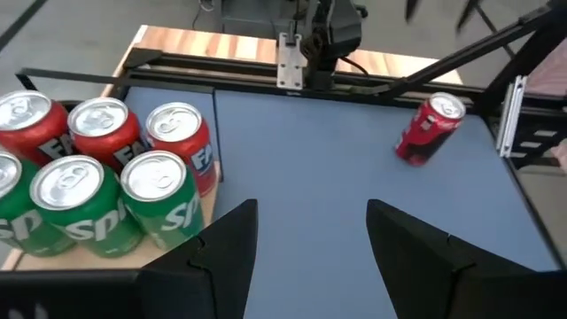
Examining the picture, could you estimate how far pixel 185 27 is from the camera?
1950 mm

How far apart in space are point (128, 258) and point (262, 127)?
0.306 metres

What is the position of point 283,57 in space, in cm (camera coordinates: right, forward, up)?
(-0.5, 62.7, 22.9)

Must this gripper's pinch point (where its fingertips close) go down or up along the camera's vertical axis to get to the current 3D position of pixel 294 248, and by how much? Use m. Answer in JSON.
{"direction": "down", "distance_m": 0.103}

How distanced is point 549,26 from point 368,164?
37.3cm

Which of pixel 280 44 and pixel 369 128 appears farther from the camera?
pixel 280 44

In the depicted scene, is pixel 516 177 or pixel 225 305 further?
pixel 516 177

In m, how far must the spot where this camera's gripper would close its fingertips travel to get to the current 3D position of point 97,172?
0.225

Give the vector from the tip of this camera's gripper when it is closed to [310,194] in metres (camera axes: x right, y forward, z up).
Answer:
(0.029, 0.350, -0.033)

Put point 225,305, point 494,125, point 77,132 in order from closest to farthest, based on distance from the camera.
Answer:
point 225,305, point 77,132, point 494,125

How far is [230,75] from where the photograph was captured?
60.5 centimetres

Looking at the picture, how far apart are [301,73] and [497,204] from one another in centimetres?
43.6

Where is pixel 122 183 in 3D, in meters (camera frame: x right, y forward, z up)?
(-0.142, 0.248, -0.019)

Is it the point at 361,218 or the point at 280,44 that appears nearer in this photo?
the point at 361,218

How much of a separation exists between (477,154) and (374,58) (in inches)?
12.70

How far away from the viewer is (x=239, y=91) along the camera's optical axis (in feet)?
1.926

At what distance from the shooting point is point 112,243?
28.9cm

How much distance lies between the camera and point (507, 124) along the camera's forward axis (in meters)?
0.551

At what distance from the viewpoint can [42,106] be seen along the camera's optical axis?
0.284 meters

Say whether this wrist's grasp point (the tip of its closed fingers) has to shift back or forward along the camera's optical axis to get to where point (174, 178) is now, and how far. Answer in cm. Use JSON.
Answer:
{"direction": "forward", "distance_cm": 14.6}

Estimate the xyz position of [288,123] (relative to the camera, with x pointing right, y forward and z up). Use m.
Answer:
(0.004, 0.549, 0.073)

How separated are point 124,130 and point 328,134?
35.3 centimetres

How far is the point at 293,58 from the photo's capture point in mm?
627

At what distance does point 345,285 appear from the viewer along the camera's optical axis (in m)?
0.381

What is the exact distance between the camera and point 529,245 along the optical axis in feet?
1.490

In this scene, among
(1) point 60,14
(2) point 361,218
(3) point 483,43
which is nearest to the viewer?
(2) point 361,218

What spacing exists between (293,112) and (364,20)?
2169 mm
